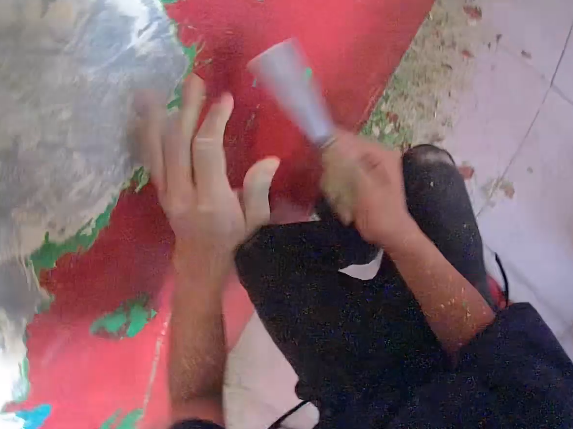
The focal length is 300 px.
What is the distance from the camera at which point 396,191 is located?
10.91 inches

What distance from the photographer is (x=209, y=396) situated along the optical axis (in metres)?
0.298

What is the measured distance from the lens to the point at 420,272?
12.10 inches

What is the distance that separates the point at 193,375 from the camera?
0.295 metres

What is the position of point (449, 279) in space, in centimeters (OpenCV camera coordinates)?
(18.6, 6.9, 30.1)

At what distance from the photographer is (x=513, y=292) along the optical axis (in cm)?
77.6

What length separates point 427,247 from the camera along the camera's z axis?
0.296 m

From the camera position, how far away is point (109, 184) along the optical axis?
238mm

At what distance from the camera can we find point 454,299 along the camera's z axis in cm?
30.2

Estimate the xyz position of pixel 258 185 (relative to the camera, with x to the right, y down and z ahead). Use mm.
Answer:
(-20, -21, 216)

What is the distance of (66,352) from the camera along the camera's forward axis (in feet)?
0.961
